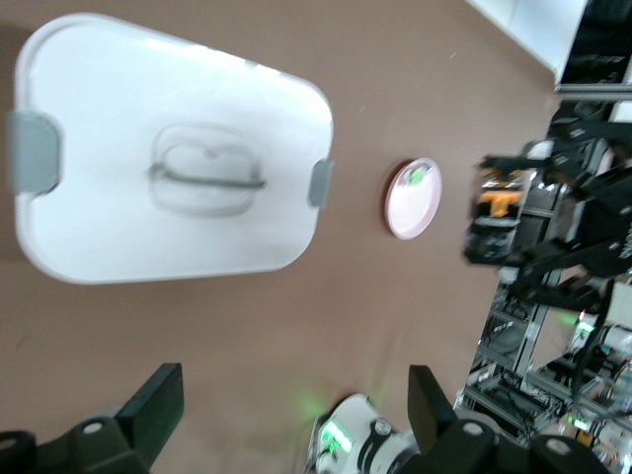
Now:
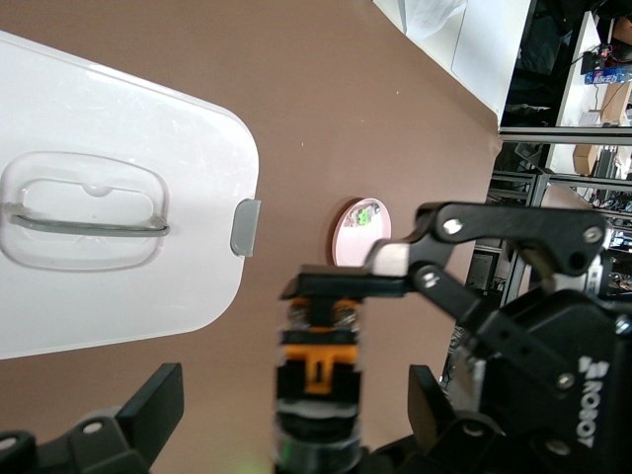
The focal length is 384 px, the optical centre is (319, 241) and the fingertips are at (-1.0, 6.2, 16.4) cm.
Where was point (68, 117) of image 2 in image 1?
[195, 95]
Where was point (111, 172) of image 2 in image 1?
[223, 138]
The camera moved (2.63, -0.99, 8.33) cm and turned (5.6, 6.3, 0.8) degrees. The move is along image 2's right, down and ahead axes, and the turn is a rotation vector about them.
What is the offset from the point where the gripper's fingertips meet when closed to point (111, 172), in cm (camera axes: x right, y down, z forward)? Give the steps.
Match in image 1: (223, 138)
Lens distortion: small
With the camera's turn undone = (223, 138) rotated by (-5.6, -6.3, -0.8) degrees = (178, 176)
Parallax in x = 178 - 111 = 67 px
Pixels from centre = 178 - 319 = -141 px
Depth = (focal length * move right - pixels from centre * move ahead) / parallax = (384 * 2.63 - (-141) * 8.33) / 67 = (1009.92 - (-1174.53)) / 67 = 2184.45 / 67 = 32.6 cm
Right of the camera ≈ -17.9 cm
Down from the camera ≈ -5.9 cm
Offset = (right, down, depth) - fingertips = (-17.9, -5.9, 32.6) - (-1.0, 6.2, 16.4) = (-16.9, -12.1, 16.2) cm
Between the fingers? no
